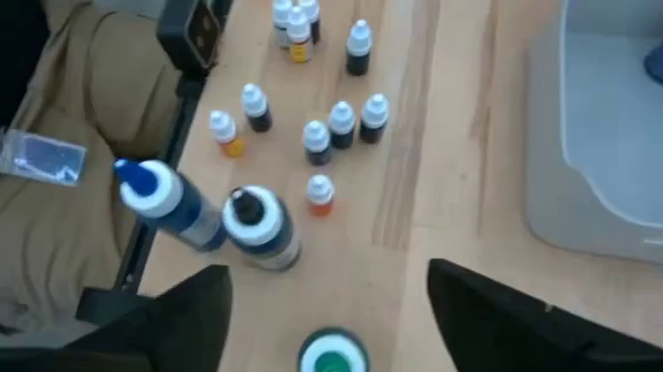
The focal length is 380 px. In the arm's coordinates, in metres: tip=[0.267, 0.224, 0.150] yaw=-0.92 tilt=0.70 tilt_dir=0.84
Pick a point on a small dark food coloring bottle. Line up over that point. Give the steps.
Small dark food coloring bottle: at (375, 114)
Spot straight below the gripper: (346, 308)
Error right in the image ~ 0.025 m
Error up in the image ~ 0.125 m
Image right, in the arm's axes = (cos(yaw), sin(yaw)) = (cos(-0.92), sin(-0.92)) = (0.606, -0.796)
Image up, in the arm's axes = (-sin(yaw), cos(yaw)) = (0.796, 0.606)
Move = error right * image right + error up * image up = 0.025 * (0.606, -0.796) + 0.125 * (0.796, 0.606) = (0.115, 0.056) m
Goal = tip + move = (0.267, 0.224) + (0.115, 0.056) = (0.382, 0.280) m
Length of the move = sqrt(0.115**2 + 0.056**2) = 0.128 m
Lined up already (within 0.02 m)? 0.128 >= 0.02, so no
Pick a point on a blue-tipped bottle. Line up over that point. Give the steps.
Blue-tipped bottle: at (162, 196)
Spot straight below the gripper: (346, 308)
Error right in the image ~ -0.088 m
Error up in the image ~ 0.049 m
Image right, in the arm's axes = (cos(yaw), sin(yaw)) = (cos(-0.92), sin(-0.92)) = (0.606, -0.796)
Image up, in the arm's axes = (-sin(yaw), cos(yaw)) = (0.796, 0.606)
Move = error right * image right + error up * image up = -0.088 * (0.606, -0.796) + 0.049 * (0.796, 0.606) = (-0.014, 0.100) m
Goal = tip + move = (0.267, 0.224) + (-0.014, 0.100) = (0.253, 0.324) m
Length of the move = sqrt((-0.014)**2 + 0.100**2) = 0.101 m
Lined up already (within 0.02 m)? 0.101 >= 0.02, so no
